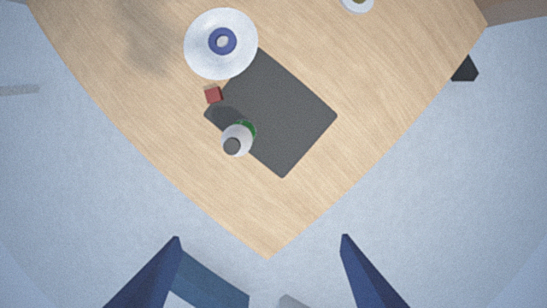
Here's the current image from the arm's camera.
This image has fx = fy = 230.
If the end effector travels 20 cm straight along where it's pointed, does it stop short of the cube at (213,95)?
yes
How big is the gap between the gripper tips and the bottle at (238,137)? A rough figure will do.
30 cm
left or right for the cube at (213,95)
left
